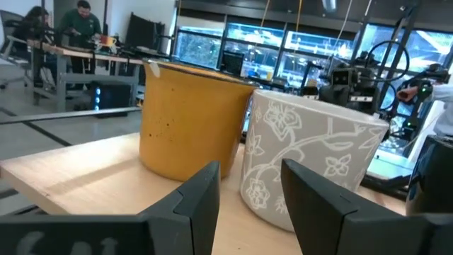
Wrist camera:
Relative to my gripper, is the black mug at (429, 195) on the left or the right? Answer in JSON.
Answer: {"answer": "right"}
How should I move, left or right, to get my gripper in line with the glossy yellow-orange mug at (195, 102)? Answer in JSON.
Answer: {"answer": "left"}
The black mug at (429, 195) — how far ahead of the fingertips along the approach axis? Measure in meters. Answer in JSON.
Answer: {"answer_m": 0.044}
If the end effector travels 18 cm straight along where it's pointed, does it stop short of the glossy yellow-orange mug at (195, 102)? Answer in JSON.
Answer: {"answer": false}
